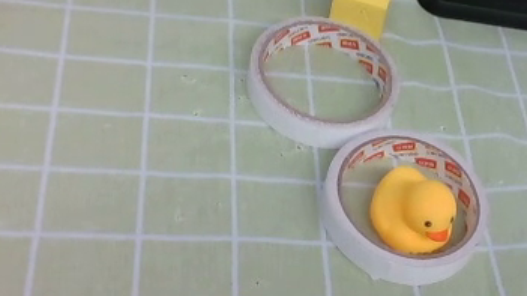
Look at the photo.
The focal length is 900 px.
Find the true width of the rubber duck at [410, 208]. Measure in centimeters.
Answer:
Maybe 4.8 cm.
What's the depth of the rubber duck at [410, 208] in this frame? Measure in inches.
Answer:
Close to 19.0 in.
